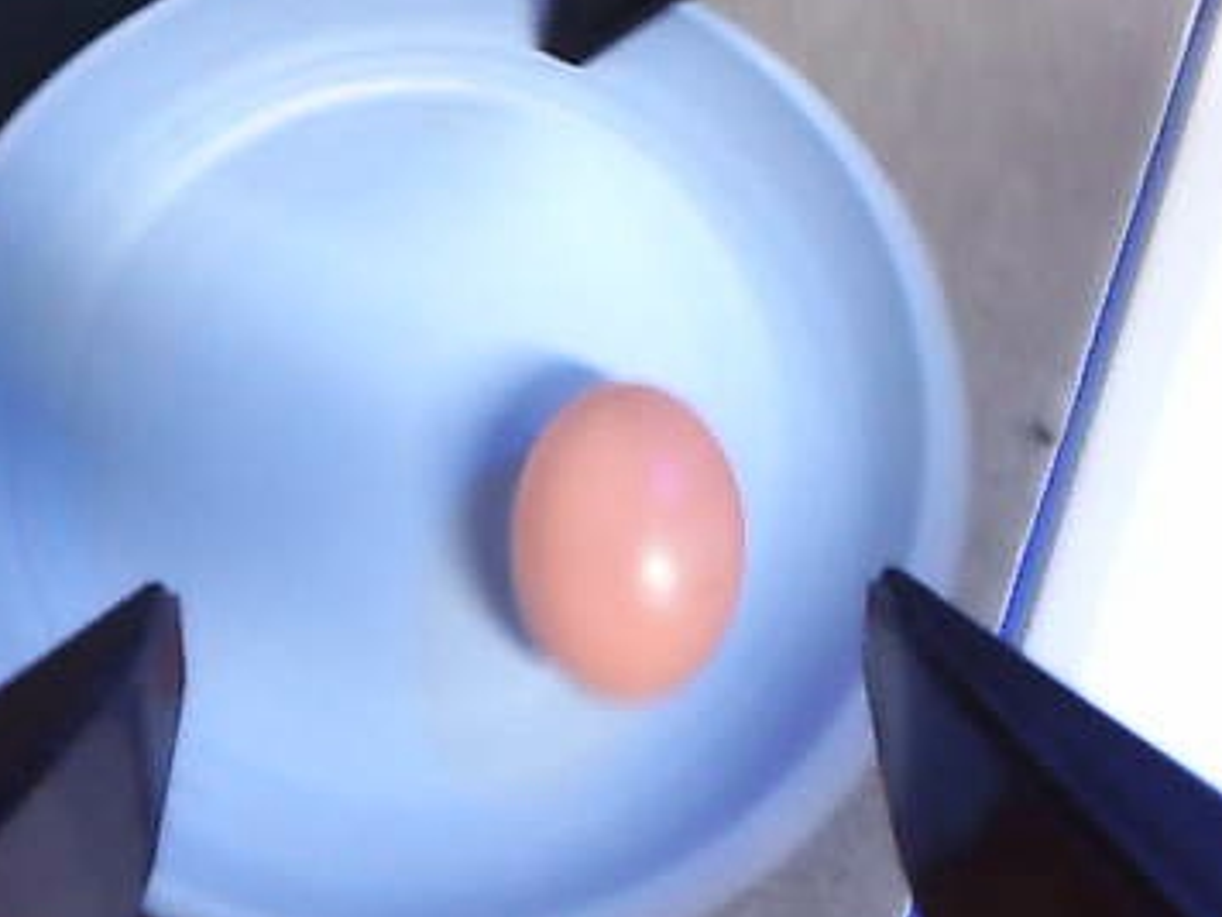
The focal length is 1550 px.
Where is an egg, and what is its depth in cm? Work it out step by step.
Position in the image: (629, 544)
Edge pixels: (628, 386), (628, 698)
Size in pixels = 698 - 386 = 312 px
Physical size ≈ 5.7 cm
Distance from the camera = focal length × physical size / size in pixels = 1550 × 5.7 / 312 = 28.3 cm
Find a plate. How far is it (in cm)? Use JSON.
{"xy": [255, 303], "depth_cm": 33.6}
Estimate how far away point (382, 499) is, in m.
0.324
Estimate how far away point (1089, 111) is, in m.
0.427
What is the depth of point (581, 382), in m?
0.339
